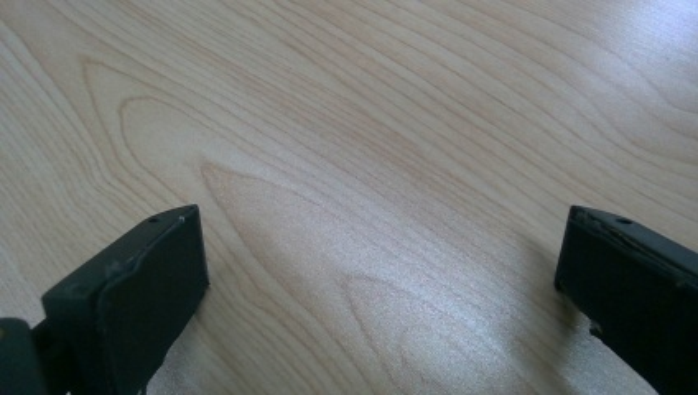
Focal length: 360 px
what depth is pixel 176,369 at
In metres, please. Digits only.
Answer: 0.087
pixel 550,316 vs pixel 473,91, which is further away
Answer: pixel 473,91
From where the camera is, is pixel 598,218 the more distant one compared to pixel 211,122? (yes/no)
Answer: no
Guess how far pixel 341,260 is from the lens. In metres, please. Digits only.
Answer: 0.099
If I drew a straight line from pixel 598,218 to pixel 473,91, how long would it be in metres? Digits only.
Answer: 0.068
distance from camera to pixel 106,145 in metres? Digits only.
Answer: 0.117
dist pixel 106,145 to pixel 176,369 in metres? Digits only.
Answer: 0.076
